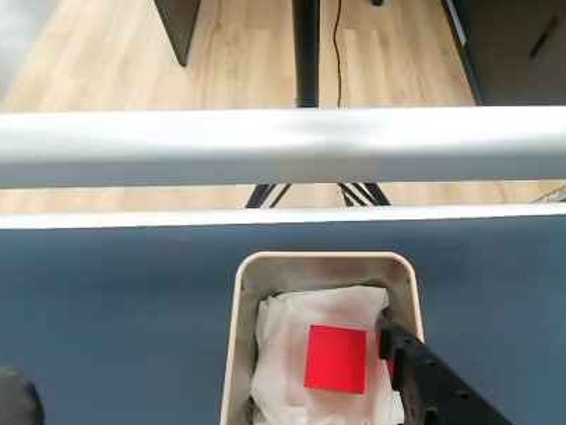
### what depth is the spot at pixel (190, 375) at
Roughly 28.0 cm from the viewpoint.

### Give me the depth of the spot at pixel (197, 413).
27.0 cm or so.

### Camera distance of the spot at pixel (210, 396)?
Around 27.4 cm.

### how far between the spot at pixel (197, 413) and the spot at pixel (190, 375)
It comes to 2.1 cm.

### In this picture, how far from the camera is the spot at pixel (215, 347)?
It's roughly 28.8 cm from the lens.

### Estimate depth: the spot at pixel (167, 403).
It's 27.3 cm away.

